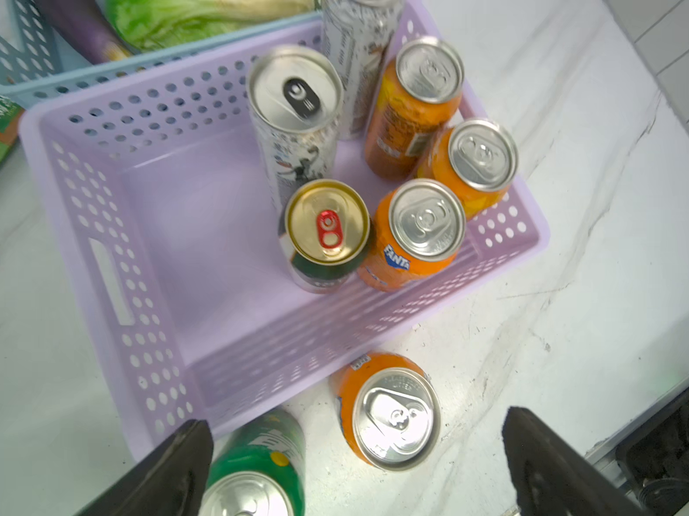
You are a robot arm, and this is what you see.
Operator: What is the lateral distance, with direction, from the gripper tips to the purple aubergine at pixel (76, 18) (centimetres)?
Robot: 21 centimetres to the left
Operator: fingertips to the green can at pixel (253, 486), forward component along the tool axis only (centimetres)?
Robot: around 3 centimetres
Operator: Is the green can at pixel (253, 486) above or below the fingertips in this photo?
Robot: below
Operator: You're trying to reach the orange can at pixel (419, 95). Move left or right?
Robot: right
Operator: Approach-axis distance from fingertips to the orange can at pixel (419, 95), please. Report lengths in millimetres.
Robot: around 176 millimetres
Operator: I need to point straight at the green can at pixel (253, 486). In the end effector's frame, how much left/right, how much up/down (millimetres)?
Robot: 44 millimetres to the left / 84 millimetres down
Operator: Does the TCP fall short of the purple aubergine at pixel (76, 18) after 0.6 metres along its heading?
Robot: nope
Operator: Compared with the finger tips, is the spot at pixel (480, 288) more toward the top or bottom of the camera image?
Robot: top
